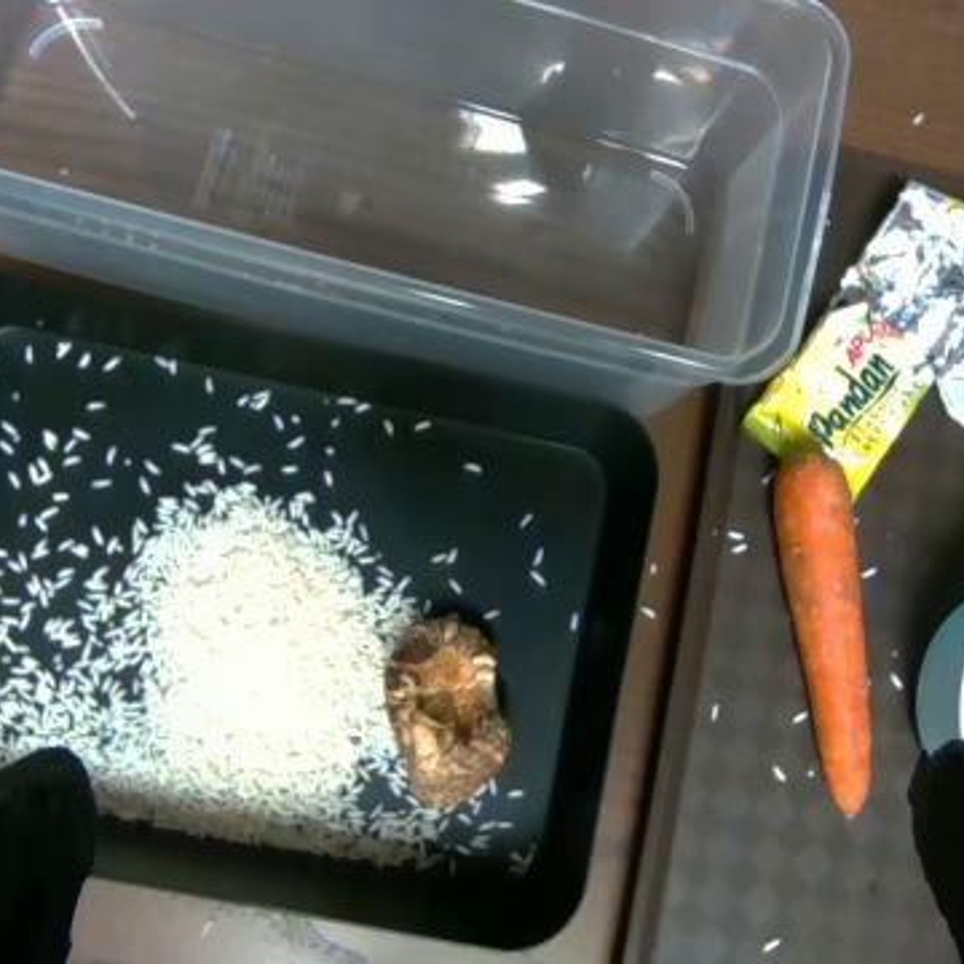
Lateral shift needed to align the end effector with the carrot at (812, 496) in cm?
Answer:
right by 11.3 cm
how far to the black tray at (563, 453) from the fingertips
Report lengths in cm.
Answer:
25.3 cm
How far in front of the end effector tip, along its axis, is the carrot in cm?
Answer:
21.6 cm
